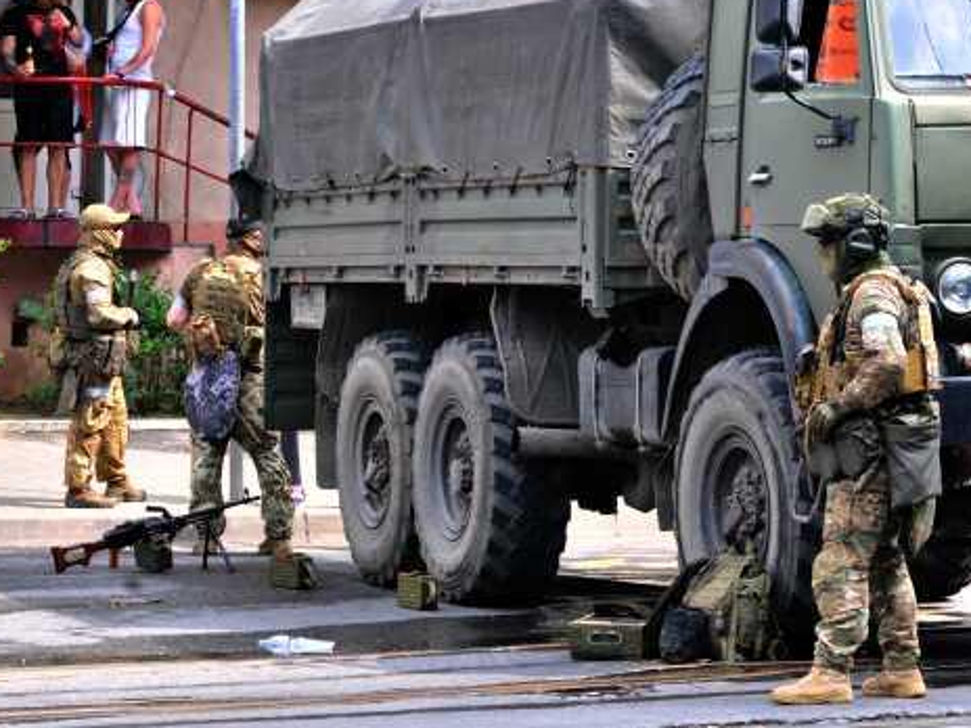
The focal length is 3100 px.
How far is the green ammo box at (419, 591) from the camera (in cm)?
1430.5
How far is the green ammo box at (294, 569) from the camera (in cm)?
1505.5
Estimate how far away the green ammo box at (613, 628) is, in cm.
1192.2
